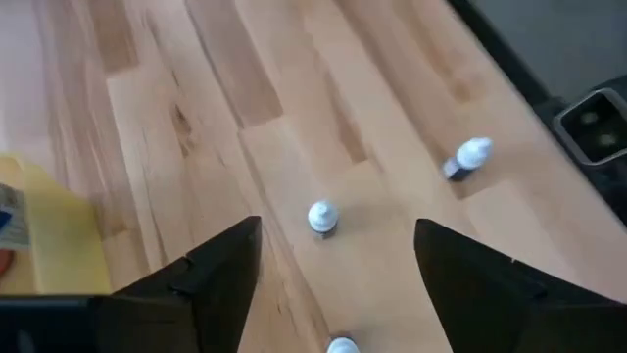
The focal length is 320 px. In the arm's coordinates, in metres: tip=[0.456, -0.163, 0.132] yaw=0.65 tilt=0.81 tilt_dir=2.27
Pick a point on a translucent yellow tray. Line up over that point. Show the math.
Translucent yellow tray: at (60, 268)
Where the gripper would land: (340, 283)
Offset right in the picture ≈ -0.155 m
Offset up in the picture ≈ 0.001 m
Picture right, in the arm's axes = (cos(yaw), sin(yaw)) = (cos(0.65), sin(0.65)) = (0.796, 0.605)
Picture up, in the arm's axes = (-sin(yaw), cos(yaw)) = (-0.605, 0.796)
Move = offset right × picture right + offset up × picture up = -0.155 × (0.796, 0.605) + 0.001 × (-0.605, 0.796) = (-0.124, -0.093) m
Goal = tip + move = (0.456, -0.163) + (-0.124, -0.093) = (0.332, -0.256) m
Distance to move = √((-0.124)² + (-0.093)²) = 0.155 m
Lined up already (within 0.02 m)? 0.155 ≥ 0.02, so no
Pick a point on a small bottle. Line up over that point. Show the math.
Small bottle: at (473, 153)
Where the gripper would land: (340, 283)
Offset right in the picture ≈ 0.086 m
Offset up in the picture ≈ 0.073 m
Picture right, in the arm's axes = (cos(yaw), sin(yaw)) = (cos(0.65), sin(0.65)) = (0.796, 0.605)
Picture up, in the arm's axes = (-sin(yaw), cos(yaw)) = (-0.605, 0.796)
Move = offset right × picture right + offset up × picture up = 0.086 × (0.796, 0.605) + 0.073 × (-0.605, 0.796) = (0.024, 0.110) m
Goal = tip + move = (0.456, -0.163) + (0.024, 0.110) = (0.480, -0.053) m
Distance to move = √(0.024² + 0.110²) = 0.113 m
Lined up already (within 0.02 m)? 0.113 ≥ 0.02, so no
